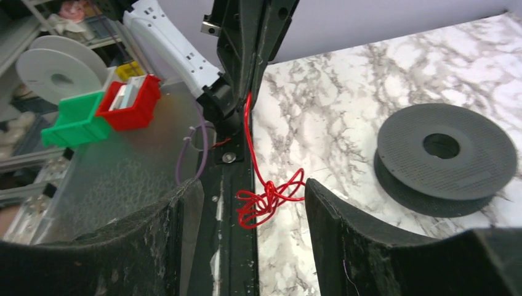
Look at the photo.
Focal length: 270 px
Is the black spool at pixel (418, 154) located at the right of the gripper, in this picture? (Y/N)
Y
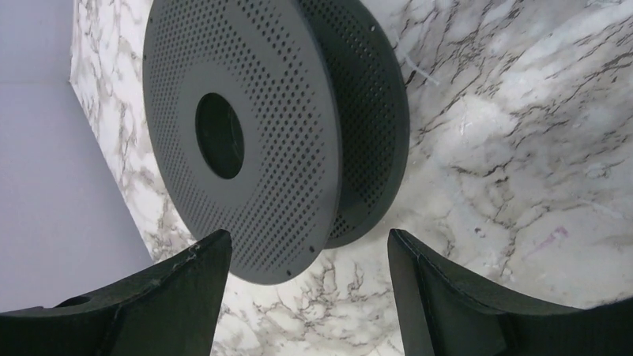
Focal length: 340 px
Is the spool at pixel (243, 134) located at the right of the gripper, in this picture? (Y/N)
N
